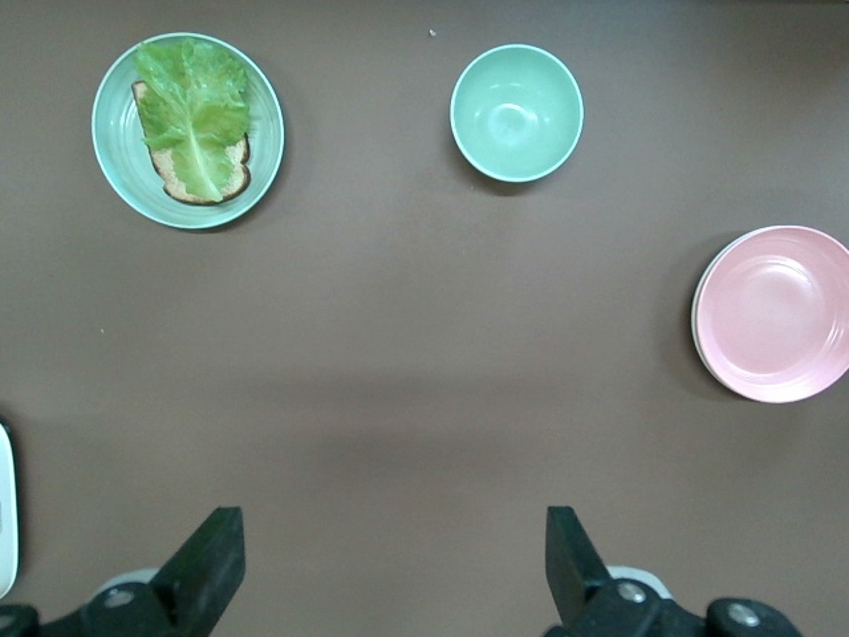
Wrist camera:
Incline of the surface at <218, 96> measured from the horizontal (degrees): 14
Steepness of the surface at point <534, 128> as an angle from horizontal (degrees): 14
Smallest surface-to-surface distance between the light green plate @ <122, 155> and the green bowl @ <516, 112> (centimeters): 17.8
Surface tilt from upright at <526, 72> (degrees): 58
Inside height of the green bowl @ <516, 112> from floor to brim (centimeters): 2.8
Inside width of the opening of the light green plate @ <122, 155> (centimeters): 19.0
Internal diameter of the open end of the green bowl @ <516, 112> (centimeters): 12.6
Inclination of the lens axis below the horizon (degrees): 85
